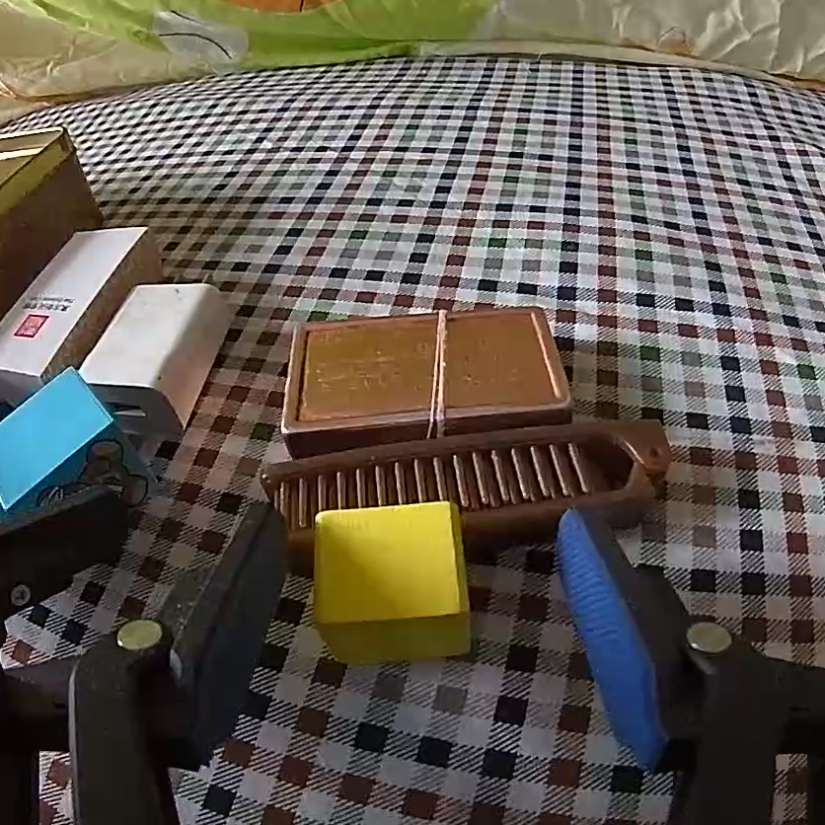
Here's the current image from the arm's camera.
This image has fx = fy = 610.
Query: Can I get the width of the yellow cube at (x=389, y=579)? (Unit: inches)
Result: 1.1 in
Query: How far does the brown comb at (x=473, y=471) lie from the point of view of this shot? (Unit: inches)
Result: 5.6 in
